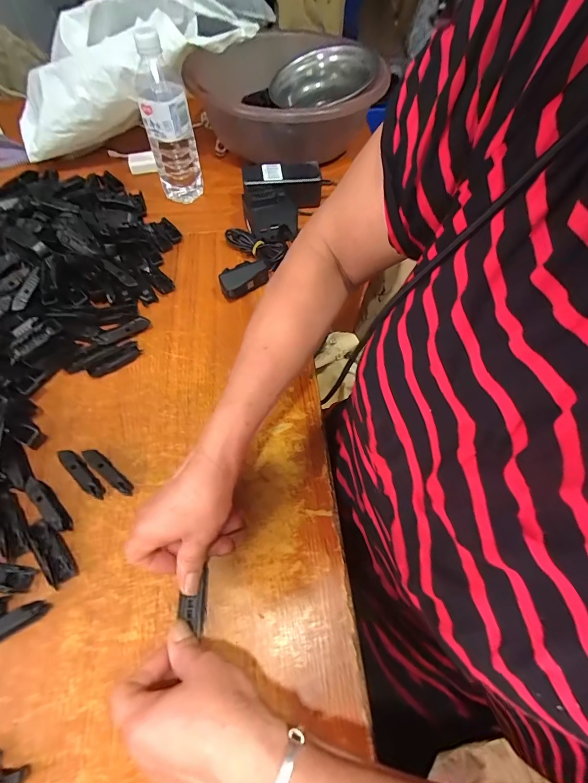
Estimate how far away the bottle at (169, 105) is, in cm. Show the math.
Edges: (146, 28), (184, 204)
Actual size ≈ 27.4 cm
Apparent size = √((184 − 146)² + (204 − 28)²) = 180 px
Focal length ≈ 360 px
Depth = focal length × actual size / apparent size = 360 × 27.4 / 180 = 54.8 cm
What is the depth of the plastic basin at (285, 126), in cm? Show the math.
Edges: (182, 76), (390, 80)
Actual size ≈ 40.4 cm
Apparent size = √((390 − 182)² + (80 − 76)²) = 208 px
Depth = focal length × actual size / apparent size = 360 × 40.4 / 208 = 69.9 cm
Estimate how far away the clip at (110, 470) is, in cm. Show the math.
Edges: (84, 450), (132, 494)
Actual size ≈ 6.7 cm
Apparent size = √((132 − 84)² + (494 − 450)²) = 65 px
Depth = focal length × actual size / apparent size = 360 × 6.7 / 65 = 37.1 cm
